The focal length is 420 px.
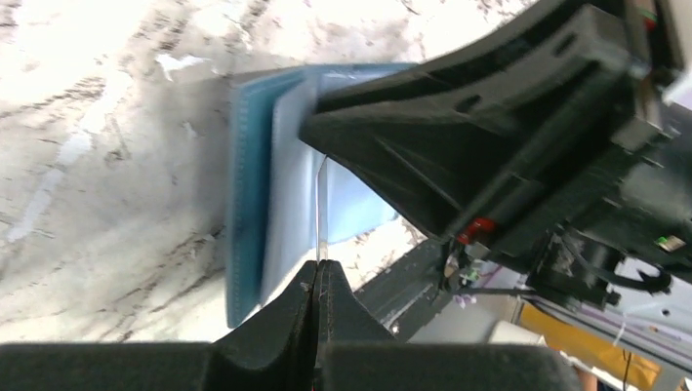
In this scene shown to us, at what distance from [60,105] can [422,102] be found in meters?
0.120

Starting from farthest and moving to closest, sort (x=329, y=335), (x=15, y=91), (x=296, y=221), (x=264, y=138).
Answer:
(x=296, y=221), (x=264, y=138), (x=15, y=91), (x=329, y=335)

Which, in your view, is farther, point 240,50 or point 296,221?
point 296,221

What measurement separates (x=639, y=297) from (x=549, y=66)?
0.336 meters

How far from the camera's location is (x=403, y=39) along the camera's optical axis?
254 mm

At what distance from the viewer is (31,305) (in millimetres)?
138

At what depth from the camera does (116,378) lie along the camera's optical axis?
31mm

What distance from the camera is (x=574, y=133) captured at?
0.432 feet

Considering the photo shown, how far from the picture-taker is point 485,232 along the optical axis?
0.572 ft

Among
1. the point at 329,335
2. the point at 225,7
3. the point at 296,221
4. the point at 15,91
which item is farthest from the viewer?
the point at 296,221

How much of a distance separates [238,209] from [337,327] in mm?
111

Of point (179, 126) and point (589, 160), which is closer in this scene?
point (589, 160)

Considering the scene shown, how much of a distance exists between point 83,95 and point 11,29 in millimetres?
24

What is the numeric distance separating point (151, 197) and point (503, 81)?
13.3 cm

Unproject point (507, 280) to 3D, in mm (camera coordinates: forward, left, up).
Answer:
(546, -209, -111)

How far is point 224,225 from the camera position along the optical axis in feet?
0.636

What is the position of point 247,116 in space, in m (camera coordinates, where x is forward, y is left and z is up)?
(0.171, 0.040, 0.032)

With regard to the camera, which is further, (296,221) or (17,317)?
(296,221)

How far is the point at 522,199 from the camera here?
156 mm

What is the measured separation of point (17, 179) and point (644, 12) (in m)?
0.197

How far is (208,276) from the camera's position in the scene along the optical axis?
196 mm

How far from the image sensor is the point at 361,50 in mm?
228

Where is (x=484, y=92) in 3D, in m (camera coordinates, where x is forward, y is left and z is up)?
(0.144, -0.046, 0.034)
